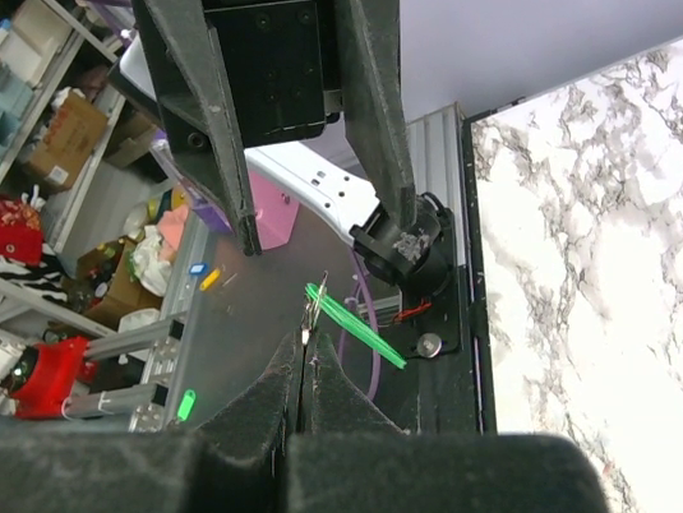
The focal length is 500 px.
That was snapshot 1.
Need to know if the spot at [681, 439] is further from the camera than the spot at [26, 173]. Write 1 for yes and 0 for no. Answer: 0
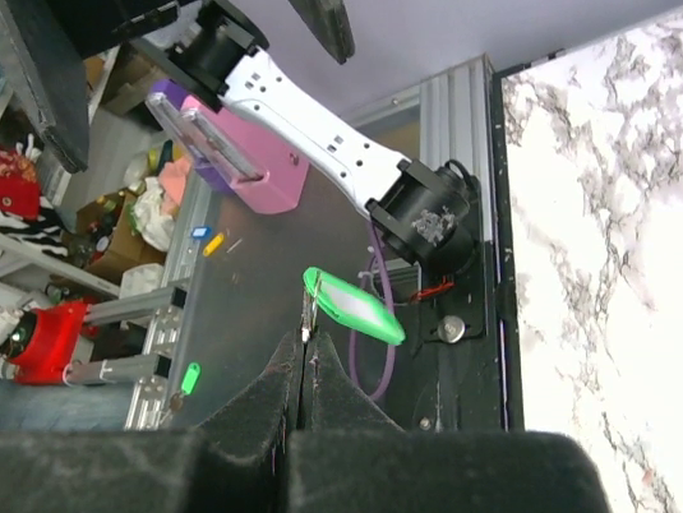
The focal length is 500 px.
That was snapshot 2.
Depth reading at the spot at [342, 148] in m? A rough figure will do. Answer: about 0.5 m
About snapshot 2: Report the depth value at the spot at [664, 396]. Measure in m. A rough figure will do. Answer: about 0.4 m
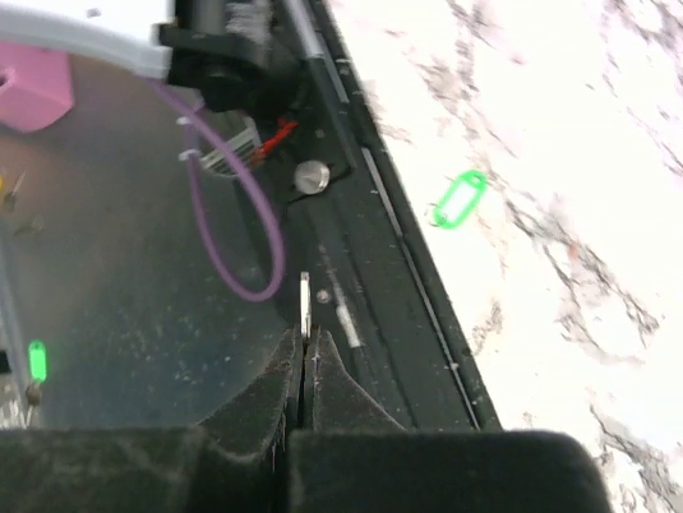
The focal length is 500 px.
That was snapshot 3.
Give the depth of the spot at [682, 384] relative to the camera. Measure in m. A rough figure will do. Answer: about 0.3 m
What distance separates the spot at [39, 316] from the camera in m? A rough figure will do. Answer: about 0.6 m
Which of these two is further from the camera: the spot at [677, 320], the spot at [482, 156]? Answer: the spot at [482, 156]
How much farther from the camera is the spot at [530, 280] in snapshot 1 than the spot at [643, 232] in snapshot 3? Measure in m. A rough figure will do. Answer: 0.2 m
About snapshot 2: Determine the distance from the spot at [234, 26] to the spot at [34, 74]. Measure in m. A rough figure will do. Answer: about 0.4 m
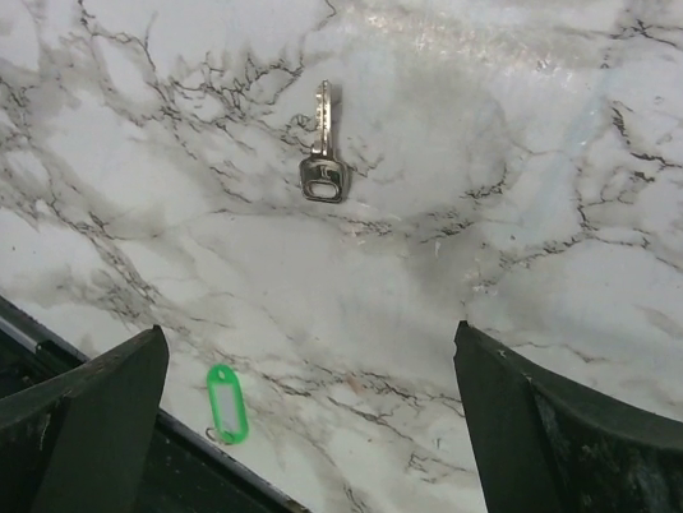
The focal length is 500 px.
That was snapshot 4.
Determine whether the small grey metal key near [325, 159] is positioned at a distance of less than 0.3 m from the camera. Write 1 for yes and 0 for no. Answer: 1
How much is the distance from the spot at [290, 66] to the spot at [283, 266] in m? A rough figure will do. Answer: about 0.1 m
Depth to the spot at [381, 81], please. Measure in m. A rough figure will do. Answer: about 0.2 m
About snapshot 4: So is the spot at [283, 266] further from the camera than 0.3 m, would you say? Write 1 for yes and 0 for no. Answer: 0
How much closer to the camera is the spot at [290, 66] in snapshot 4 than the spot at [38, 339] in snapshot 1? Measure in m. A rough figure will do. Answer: 1.9 m
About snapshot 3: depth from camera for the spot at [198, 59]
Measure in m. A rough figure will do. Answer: about 0.3 m
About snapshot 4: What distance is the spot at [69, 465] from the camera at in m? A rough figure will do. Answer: about 0.1 m
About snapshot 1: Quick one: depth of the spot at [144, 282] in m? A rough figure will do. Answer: about 2.0 m
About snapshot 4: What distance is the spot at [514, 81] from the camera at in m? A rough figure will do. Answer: about 0.2 m
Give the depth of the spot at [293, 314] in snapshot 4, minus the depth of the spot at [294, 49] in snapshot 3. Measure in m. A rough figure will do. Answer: -0.2 m
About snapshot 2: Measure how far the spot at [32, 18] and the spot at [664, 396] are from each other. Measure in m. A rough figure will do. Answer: about 0.5 m
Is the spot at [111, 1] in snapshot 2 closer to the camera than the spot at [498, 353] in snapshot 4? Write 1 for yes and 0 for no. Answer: 0
